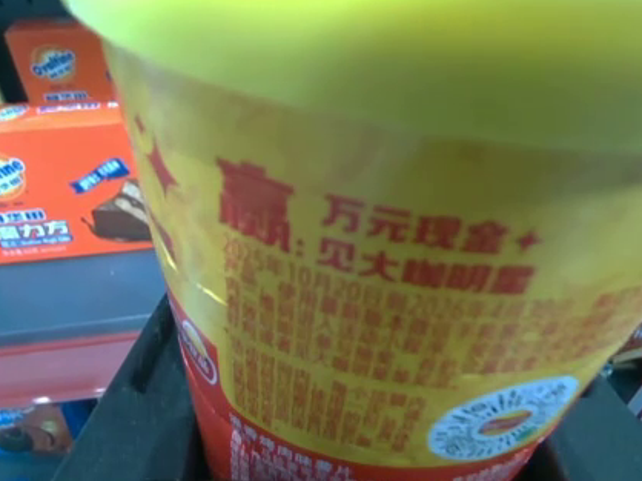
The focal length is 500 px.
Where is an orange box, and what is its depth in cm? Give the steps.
Pixel: (34, 168)
Edges: (26, 105), (42, 258)
Size in pixels = √((42 − 26)² + (258 − 105)²) = 154 px
Real size ≈ 10.2 cm
Distance from the camera = focal length × real size / size in pixels = 500 × 10.2 / 154 = 33.1 cm
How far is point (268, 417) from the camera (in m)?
0.065
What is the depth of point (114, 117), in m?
0.298
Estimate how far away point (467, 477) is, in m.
0.068
